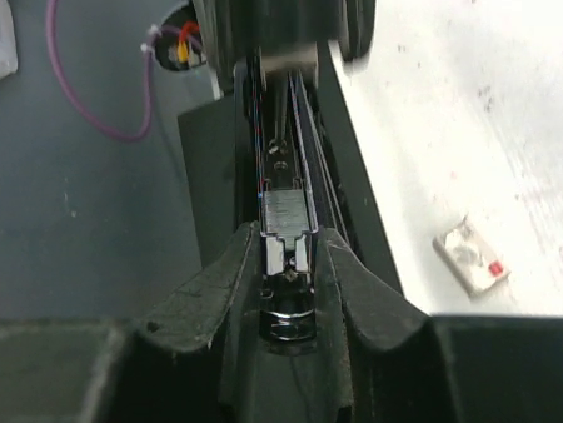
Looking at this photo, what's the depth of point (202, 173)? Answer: About 48.5 centimetres
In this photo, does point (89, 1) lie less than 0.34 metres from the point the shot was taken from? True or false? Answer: False
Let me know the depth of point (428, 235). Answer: About 39.5 centimetres
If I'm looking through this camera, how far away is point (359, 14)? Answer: About 10.8 centimetres
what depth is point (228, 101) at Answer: About 49.6 centimetres
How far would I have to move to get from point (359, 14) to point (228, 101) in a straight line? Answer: About 40.0 centimetres
